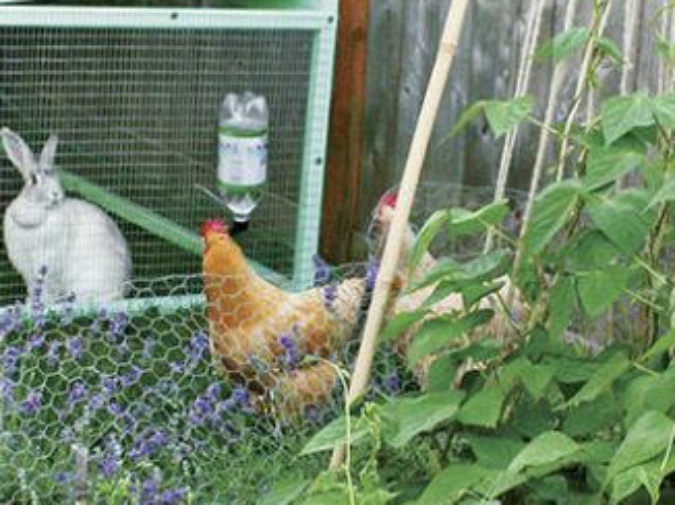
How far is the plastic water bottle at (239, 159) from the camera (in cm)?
456.2
